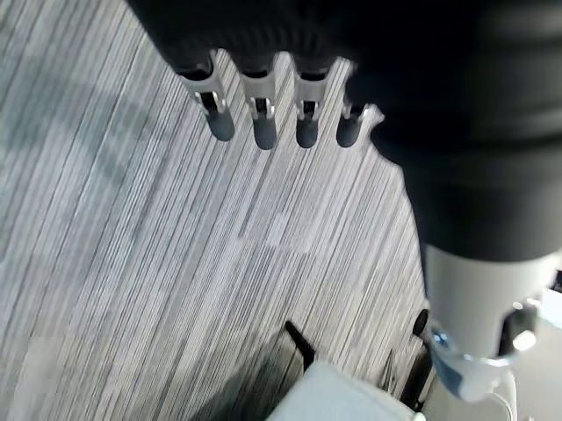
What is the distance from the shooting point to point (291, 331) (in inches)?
25.62

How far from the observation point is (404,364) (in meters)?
1.339

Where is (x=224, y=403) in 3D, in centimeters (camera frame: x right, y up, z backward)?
(-13.4, -38.7, -59.9)

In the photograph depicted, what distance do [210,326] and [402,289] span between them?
855 mm

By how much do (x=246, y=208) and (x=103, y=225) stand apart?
0.208 metres

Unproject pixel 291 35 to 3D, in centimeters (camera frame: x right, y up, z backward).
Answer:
(0.2, 4.7, -6.7)

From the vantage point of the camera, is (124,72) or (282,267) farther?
(282,267)

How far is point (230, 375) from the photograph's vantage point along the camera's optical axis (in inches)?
22.99

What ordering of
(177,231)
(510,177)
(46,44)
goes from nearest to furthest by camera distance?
(510,177), (46,44), (177,231)

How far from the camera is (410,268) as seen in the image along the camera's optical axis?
42.56 inches

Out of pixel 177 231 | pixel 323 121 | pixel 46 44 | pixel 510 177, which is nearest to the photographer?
pixel 510 177

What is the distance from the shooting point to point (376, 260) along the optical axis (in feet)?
2.829

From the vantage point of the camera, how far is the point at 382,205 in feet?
2.558

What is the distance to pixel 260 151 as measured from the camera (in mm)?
454

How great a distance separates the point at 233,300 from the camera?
519mm

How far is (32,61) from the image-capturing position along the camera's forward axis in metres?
0.247

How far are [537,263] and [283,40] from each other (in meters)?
0.081

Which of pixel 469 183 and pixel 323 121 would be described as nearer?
pixel 469 183

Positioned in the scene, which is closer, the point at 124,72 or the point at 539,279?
the point at 539,279

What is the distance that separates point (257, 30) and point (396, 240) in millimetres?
939

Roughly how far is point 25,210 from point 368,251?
741 mm

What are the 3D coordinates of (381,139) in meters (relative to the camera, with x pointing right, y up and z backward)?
(0.023, 0.021, -0.066)

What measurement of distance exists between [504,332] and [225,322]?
1.647 feet
